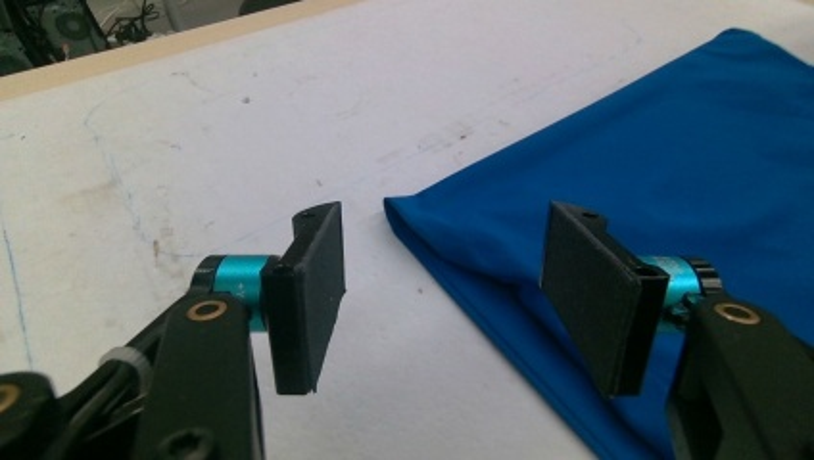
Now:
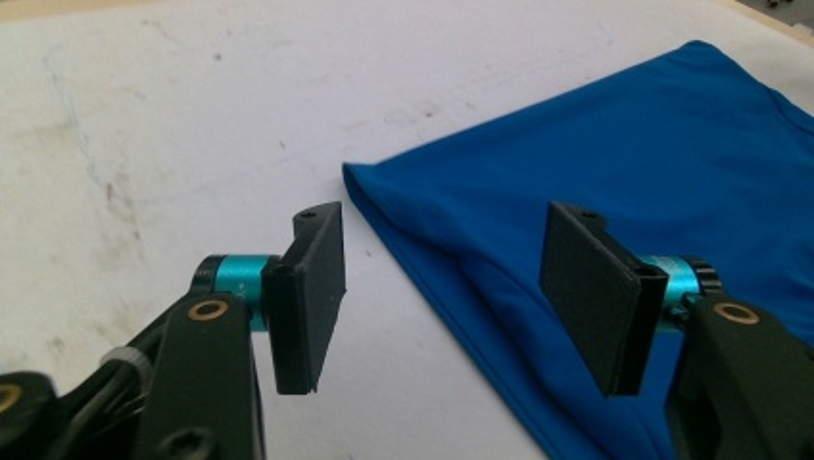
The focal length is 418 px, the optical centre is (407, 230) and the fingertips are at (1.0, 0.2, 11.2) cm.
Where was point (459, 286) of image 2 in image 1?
[519, 318]
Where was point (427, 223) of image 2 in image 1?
[478, 253]
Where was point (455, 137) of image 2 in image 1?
[494, 157]
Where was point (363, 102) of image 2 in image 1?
[395, 130]
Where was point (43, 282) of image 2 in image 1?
[100, 346]
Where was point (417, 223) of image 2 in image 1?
[468, 254]
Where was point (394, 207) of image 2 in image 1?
[441, 240]
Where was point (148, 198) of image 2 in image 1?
[194, 251]
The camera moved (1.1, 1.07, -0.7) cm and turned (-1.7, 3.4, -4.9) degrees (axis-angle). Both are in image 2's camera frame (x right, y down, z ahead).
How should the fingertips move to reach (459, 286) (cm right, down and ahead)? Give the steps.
Same point in image 1: (519, 318)
Lens distortion: small
Without the rotation = (519, 318) rotated by (1.7, -3.4, 4.9) degrees = (485, 312)
Disparity in x = 485 - 459 = 26 px
Pixels from centre = 485 - 407 = 78 px
Depth = (focal length · move right - pixels from centre · move ahead) / disparity = (418 · 1.1 - 78 · (-0.7)) / 26 = (459.8 - (-54.6)) / 26 = 514.4 / 26 = 19.8 cm
Right of the camera = (x - centre x) · depth / focal length = (459 - 407) · 19.8 / 418 = 2.5 cm
Down from the camera = (y - centre y) · depth / focal length = (286 - 230) · 19.8 / 418 = 2.7 cm
From the fingertips = (right, down, depth) - fingertips = (2.5, 2.7, 19.8) - (1.0, 0.2, 11.2) = (1.5, 2.5, 8.6) cm
Is that point where the fingertips would close? no
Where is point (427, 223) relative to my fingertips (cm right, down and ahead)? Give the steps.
Same point in image 1: (478, 253)
Lens distortion: small
Without the rotation = (478, 253) rotated by (1.7, -3.4, 4.9) degrees = (451, 245)
Disparity in x = 451 - 427 = 24 px
Pixels from centre = 451 - 407 = 44 px
Depth = (focal length · move right - pixels from centre · move ahead) / disparity = (418 · 1.1 - 44 · (-0.7)) / 24 = (459.8 - (-30.8)) / 24 = 490.6 / 24 = 20.4 cm
Right of the camera = (x - centre x) · depth / focal length = (427 - 407) · 20.4 / 418 = 1.0 cm
Down from the camera = (y - centre y) · depth / focal length = (223 - 230) · 20.4 / 418 = -0.3 cm
From the fingertips = (right, down, depth) - fingertips = (1.0, -0.3, 20.4) - (1.0, 0.2, 11.2) = (0.0, -0.5, 9.2) cm
Is that point where the fingertips would close? no
